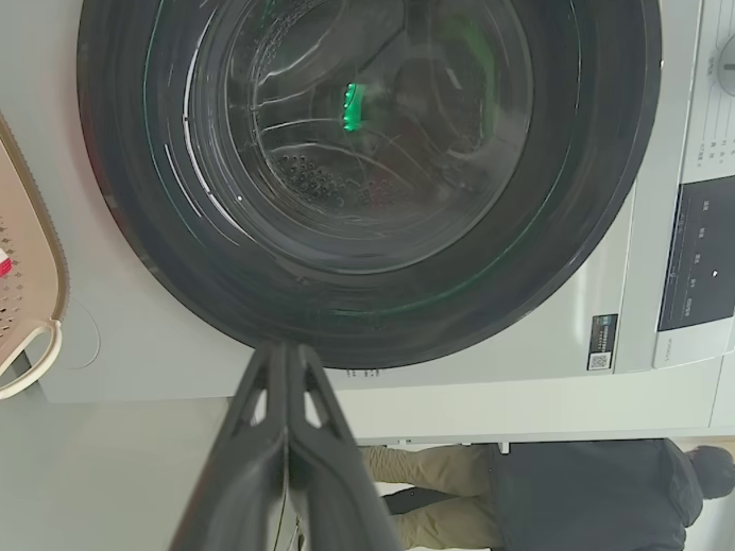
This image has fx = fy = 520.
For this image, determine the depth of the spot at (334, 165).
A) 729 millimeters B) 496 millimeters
B
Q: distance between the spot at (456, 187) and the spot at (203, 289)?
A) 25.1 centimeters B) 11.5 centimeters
A
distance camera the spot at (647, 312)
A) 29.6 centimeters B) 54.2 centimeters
B
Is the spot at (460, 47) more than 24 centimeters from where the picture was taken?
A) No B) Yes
B
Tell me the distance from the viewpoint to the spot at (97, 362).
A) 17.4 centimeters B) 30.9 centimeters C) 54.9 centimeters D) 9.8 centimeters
C
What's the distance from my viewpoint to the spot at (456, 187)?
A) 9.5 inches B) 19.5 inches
B
